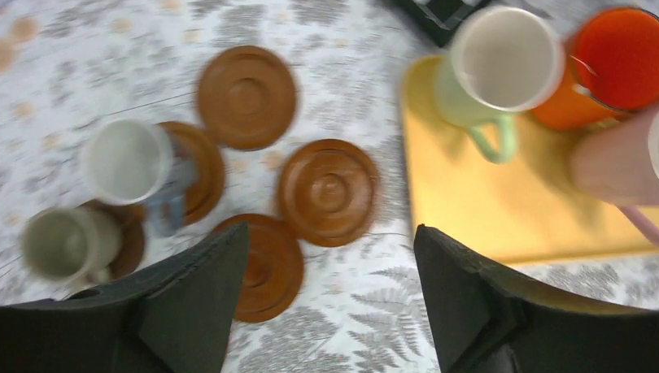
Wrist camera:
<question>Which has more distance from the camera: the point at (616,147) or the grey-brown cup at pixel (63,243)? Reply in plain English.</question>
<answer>Of the grey-brown cup at pixel (63,243) and the point at (616,147), the camera is farther from the grey-brown cup at pixel (63,243).</answer>
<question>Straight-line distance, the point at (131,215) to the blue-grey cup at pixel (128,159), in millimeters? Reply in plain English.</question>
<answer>The blue-grey cup at pixel (128,159) lies at a distance from the point at (131,215) of about 75 millimeters.</answer>
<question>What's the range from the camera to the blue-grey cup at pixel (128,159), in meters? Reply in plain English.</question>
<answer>The range from the camera to the blue-grey cup at pixel (128,159) is 0.314 meters.</answer>
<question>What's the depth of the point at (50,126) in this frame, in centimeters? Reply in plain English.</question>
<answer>The point at (50,126) sits 37.8 centimeters from the camera.</answer>
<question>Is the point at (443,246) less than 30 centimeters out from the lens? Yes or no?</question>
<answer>yes</answer>
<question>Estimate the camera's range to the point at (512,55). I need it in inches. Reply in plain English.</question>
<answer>Along the camera's viewing axis, the point at (512,55) is 11.5 inches out.</answer>
